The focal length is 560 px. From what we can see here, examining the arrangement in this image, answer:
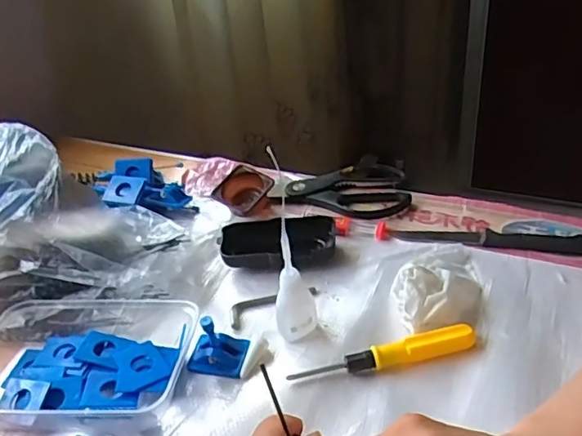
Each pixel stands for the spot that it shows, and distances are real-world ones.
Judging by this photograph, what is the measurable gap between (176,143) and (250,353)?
97.7 cm

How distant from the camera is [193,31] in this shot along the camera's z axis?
116.1cm

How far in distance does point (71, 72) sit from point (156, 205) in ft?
2.131

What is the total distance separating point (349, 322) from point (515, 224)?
212mm

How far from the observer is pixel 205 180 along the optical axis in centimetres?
66.9

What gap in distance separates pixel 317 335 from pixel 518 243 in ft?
0.707

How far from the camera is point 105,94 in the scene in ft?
3.887

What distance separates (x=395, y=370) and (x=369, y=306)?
0.227 feet

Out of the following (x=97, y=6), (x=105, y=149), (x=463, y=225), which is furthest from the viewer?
(x=97, y=6)

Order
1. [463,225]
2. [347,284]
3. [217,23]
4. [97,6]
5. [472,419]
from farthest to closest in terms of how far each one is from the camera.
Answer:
[217,23]
[97,6]
[463,225]
[347,284]
[472,419]

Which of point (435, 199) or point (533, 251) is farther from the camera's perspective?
point (435, 199)

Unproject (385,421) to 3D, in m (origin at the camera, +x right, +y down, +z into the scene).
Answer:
(0.065, 0.141, 0.389)

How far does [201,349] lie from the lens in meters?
0.445

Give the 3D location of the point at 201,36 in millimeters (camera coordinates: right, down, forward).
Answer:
(-188, -382, 1177)

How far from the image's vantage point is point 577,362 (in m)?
0.415

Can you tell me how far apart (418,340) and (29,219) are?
33.1 centimetres

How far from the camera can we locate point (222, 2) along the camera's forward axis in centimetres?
115.6

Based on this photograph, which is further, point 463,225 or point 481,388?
point 463,225

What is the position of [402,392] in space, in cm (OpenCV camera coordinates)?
(8.1, 12.6, 40.6)

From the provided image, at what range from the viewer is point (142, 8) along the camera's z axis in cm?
107.4

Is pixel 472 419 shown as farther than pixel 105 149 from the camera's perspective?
No

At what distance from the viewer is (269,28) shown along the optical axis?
63.21 inches

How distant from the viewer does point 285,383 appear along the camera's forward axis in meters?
0.416
